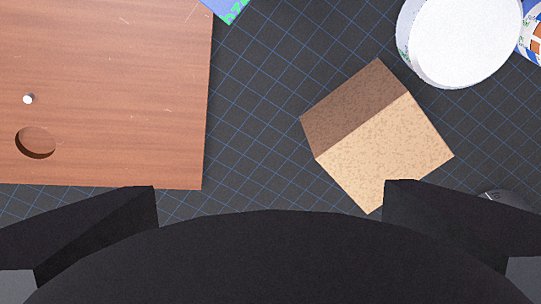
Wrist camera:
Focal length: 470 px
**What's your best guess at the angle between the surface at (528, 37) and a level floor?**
around 90 deg

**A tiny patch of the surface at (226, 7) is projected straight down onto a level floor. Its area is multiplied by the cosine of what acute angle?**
around 0 deg

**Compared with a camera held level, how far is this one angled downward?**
around 58 deg

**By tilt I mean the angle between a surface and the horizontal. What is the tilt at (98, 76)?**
around 0 deg

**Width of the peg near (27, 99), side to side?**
around 6mm

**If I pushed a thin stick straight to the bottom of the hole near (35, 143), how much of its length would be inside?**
around 8mm

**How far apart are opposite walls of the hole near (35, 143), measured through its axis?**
around 29mm

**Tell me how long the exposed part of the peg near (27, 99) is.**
around 6mm

